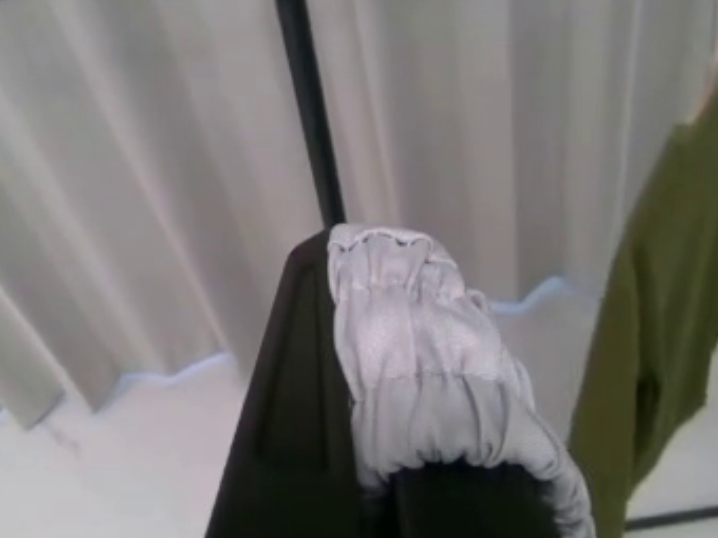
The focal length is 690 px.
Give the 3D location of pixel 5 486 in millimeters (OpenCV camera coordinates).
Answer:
(-795, 492, 1466)

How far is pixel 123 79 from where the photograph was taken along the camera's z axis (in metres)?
1.10

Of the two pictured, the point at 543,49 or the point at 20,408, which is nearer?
the point at 543,49

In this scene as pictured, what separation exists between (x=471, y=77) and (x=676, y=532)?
858 millimetres

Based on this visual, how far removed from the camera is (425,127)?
4.233 ft

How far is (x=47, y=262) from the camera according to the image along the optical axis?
136.7cm

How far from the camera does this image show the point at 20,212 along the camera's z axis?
1277 millimetres

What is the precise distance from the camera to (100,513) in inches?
54.77

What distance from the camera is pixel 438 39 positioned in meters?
1.18

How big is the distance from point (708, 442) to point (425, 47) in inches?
34.98

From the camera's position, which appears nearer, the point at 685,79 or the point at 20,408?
the point at 685,79

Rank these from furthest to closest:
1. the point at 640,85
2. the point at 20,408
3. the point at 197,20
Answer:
the point at 20,408, the point at 640,85, the point at 197,20

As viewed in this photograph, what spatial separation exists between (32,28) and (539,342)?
1178mm

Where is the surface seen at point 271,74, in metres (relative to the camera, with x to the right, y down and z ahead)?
(-0.149, -0.330, 1.167)

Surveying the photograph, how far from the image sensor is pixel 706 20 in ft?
3.96

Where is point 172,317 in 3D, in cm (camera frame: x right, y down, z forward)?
(-42.2, 11.2, 152.8)

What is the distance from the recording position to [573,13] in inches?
46.87

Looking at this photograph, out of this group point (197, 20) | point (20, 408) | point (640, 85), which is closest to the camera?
point (197, 20)

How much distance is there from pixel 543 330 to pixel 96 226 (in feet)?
3.23

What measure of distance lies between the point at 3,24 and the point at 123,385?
0.90 meters

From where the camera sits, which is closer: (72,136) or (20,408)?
(72,136)

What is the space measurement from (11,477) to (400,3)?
129.1cm

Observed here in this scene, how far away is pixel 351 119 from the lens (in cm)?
125.8
